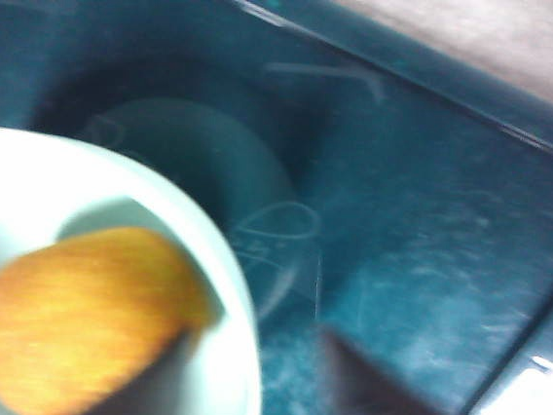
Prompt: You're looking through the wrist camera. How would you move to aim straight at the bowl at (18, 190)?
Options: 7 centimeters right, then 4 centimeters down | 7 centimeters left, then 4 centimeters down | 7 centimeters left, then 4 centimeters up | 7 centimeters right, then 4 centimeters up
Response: 7 centimeters left, then 4 centimeters up

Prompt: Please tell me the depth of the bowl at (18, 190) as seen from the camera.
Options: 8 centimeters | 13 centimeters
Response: 13 centimeters

